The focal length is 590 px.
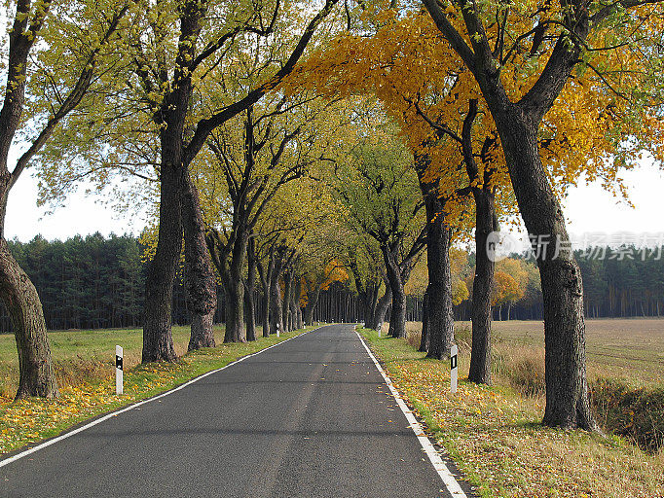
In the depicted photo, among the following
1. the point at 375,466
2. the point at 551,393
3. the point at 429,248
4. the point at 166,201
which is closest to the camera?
the point at 375,466

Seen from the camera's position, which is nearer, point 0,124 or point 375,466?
point 375,466

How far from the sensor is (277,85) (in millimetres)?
14148

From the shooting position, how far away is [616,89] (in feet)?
35.7

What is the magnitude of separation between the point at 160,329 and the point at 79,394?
16.1 ft

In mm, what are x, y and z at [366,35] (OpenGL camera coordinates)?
(785, 4876, -13525)

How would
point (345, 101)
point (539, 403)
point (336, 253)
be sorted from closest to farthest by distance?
point (539, 403), point (345, 101), point (336, 253)

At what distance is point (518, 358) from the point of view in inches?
786

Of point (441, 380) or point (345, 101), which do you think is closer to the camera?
point (441, 380)

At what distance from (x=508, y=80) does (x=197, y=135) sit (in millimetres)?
8665

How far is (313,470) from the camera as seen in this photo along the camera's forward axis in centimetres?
633

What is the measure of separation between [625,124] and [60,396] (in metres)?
10.9

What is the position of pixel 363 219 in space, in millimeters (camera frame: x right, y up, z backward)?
(1600, 1512, -30187)

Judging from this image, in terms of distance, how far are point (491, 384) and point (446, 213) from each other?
5.52 m

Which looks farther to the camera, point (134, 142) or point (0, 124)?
point (134, 142)

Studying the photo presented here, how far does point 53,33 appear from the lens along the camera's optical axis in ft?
34.8

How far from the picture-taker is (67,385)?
536 inches

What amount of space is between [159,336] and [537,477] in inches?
485

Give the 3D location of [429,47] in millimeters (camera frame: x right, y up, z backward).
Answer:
(2066, 4276, -12593)

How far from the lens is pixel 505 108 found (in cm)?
917

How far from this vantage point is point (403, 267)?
3545 cm

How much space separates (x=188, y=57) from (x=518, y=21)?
7248 mm

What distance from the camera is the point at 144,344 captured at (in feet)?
53.5
